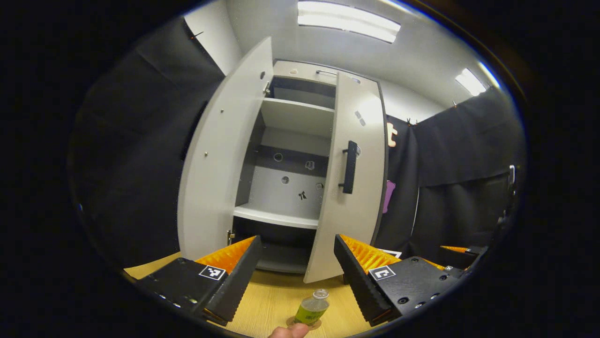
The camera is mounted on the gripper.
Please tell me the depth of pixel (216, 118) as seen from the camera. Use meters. roughly 0.204m
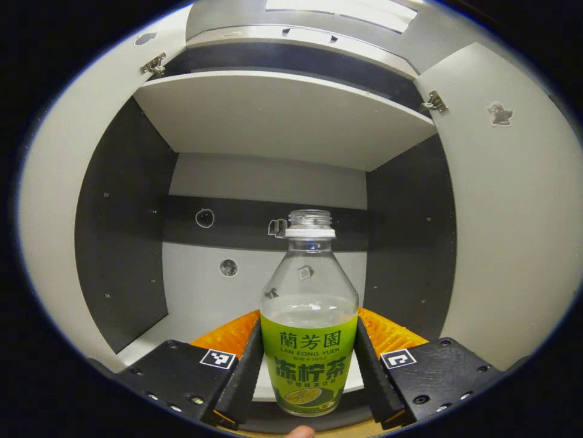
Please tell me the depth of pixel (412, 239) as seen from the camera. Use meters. roughly 0.293m
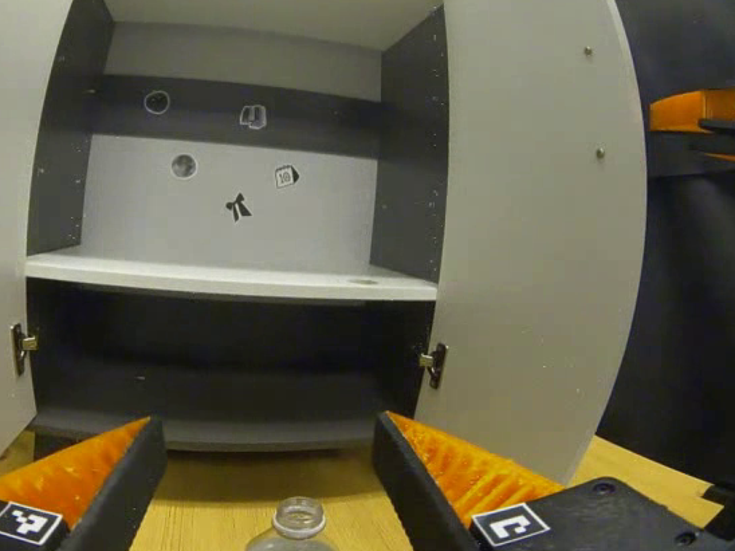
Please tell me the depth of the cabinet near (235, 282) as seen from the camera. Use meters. roughly 0.400m
